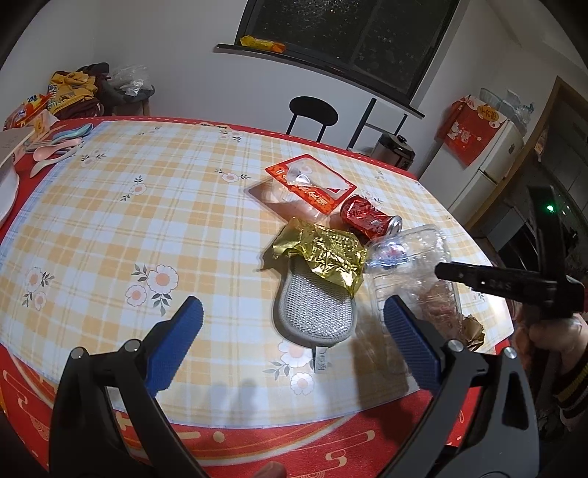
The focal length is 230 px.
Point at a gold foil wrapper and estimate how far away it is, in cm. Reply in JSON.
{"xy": [333, 254], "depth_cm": 27.8}
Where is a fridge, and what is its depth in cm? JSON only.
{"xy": [460, 186], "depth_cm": 142.5}
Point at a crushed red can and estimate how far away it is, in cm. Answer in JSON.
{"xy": [358, 213], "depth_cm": 37.1}
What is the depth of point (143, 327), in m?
0.185
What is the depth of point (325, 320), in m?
0.243
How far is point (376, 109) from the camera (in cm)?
136.8
